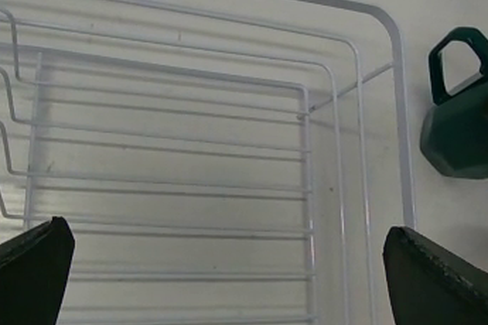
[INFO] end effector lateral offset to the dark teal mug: right 0.163 m
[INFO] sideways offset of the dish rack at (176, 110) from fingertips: left 0.050 m
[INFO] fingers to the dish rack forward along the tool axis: 0.209 m
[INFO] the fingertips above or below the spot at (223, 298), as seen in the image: above
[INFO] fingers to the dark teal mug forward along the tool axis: 0.200 m
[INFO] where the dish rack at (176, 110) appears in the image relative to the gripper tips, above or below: above
